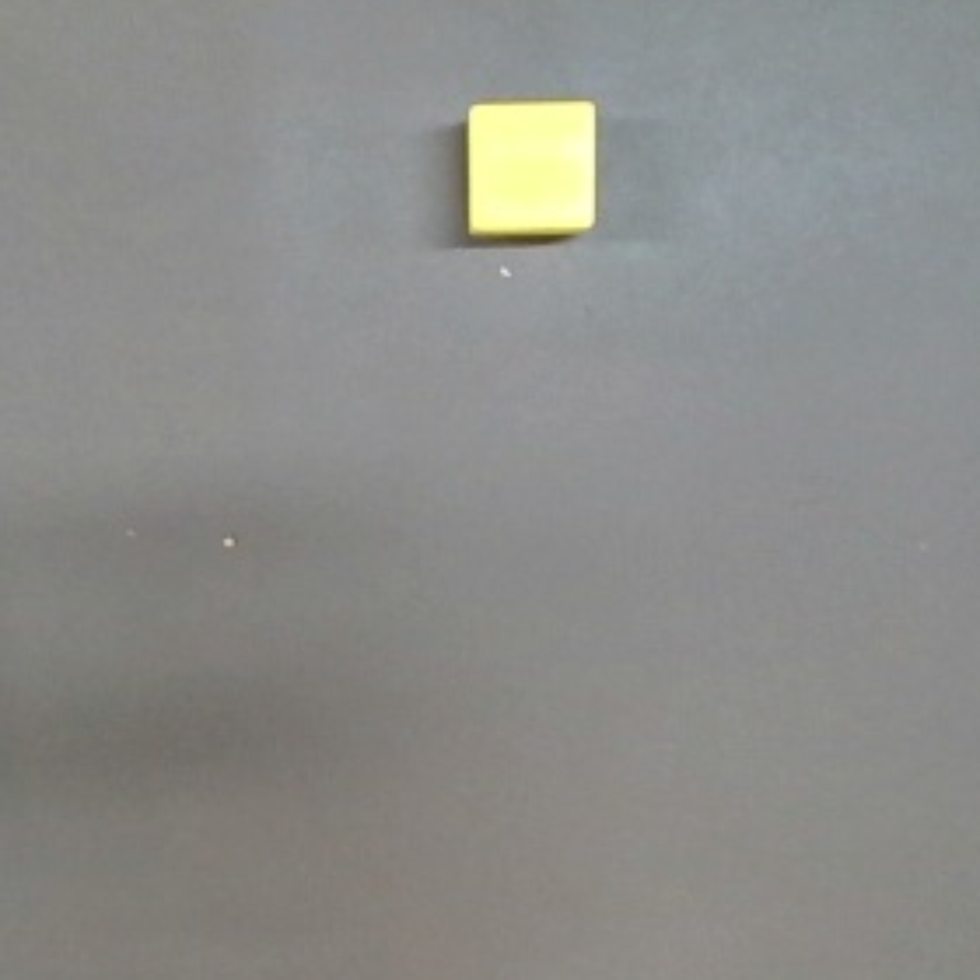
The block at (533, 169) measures 54mm across.
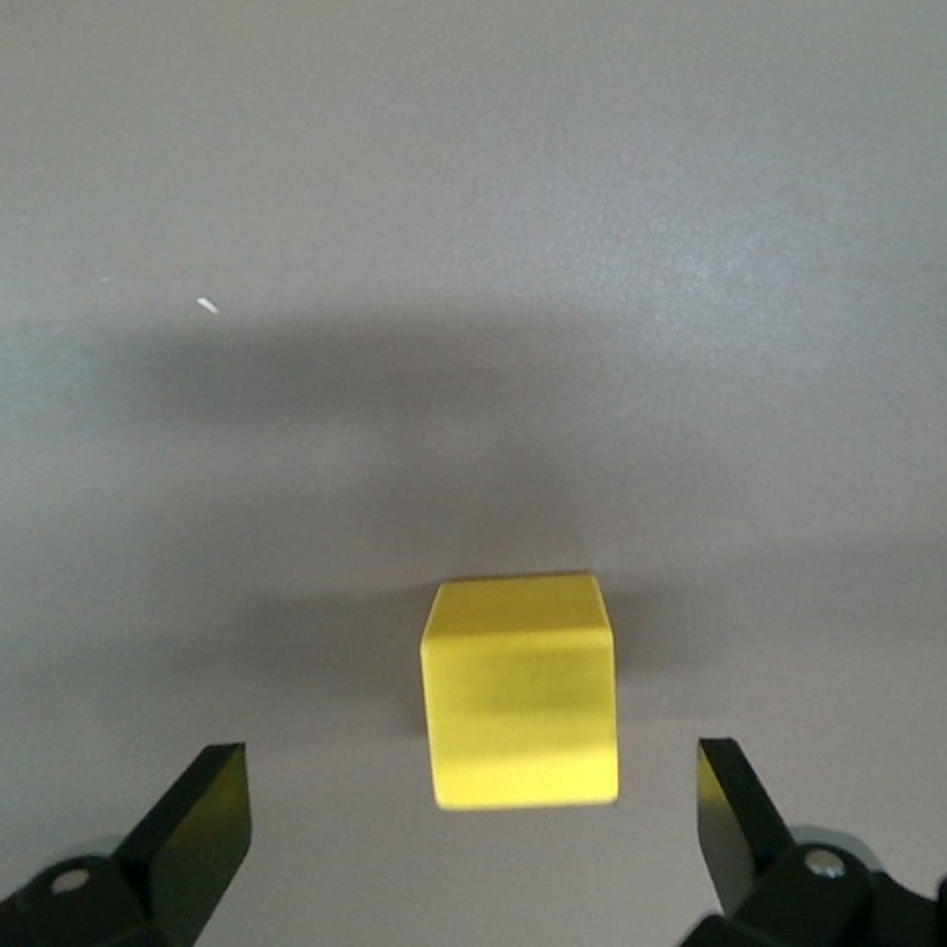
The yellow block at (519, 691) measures 50mm across.
